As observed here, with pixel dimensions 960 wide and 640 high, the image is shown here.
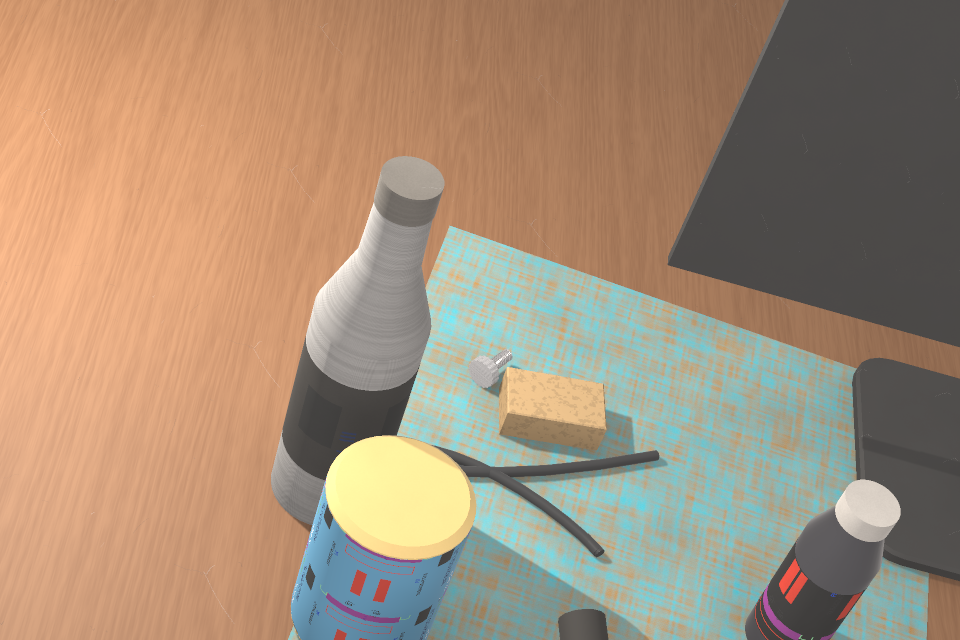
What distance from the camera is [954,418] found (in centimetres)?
106.5

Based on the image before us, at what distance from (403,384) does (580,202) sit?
355 mm

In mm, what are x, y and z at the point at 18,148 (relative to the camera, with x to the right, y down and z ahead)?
(-294, -109, 1038)

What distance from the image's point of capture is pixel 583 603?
900 mm

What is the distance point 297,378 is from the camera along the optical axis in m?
0.842

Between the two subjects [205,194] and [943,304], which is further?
[205,194]

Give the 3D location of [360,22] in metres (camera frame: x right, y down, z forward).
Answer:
(-0.090, -0.223, 1.223)

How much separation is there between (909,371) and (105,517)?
0.538 m

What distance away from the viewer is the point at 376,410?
0.826 m

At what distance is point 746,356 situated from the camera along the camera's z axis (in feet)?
3.516

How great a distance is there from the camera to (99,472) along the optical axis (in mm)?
881

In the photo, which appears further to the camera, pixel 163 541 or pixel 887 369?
pixel 887 369

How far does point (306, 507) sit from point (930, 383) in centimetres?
44.5

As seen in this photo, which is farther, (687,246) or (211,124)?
(211,124)

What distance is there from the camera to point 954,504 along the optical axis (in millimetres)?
1010

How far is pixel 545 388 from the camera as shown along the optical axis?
0.976 meters

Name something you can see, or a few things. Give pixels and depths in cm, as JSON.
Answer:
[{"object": "bolt", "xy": [488, 368], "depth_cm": 98.0}]

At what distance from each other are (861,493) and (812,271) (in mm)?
153
